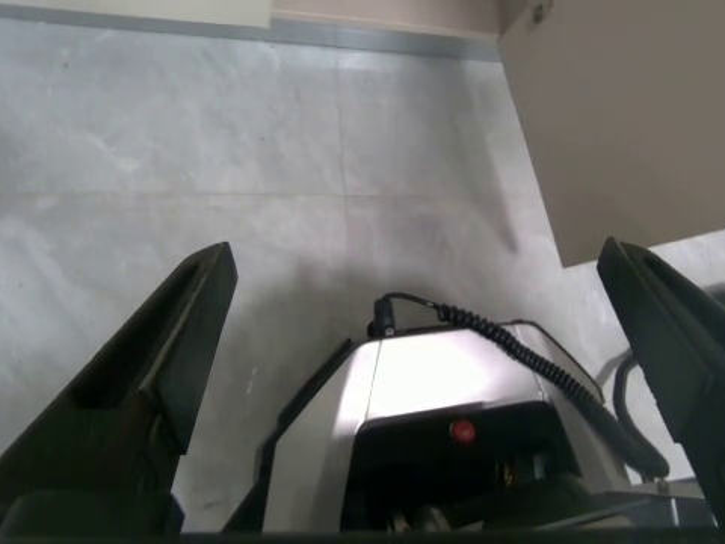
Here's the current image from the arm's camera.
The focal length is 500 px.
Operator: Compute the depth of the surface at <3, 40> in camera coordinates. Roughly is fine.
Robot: Roughly 72 centimetres from the viewpoint.
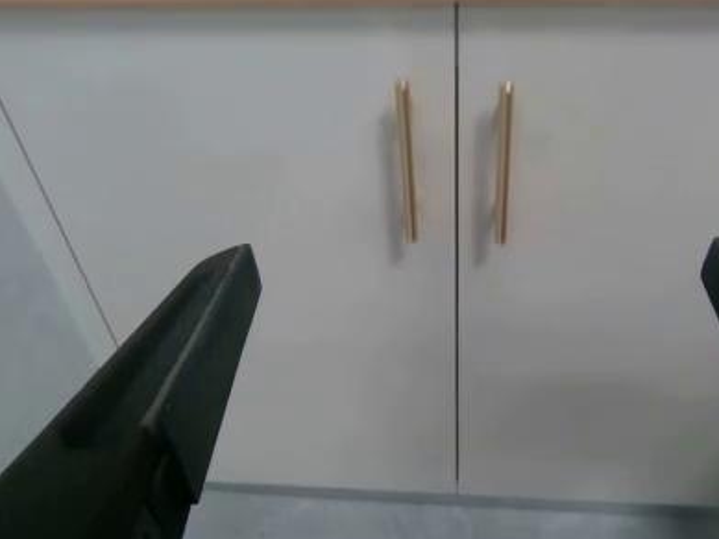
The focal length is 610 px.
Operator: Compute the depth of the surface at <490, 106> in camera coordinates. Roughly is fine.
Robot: Roughly 48 centimetres from the viewpoint.
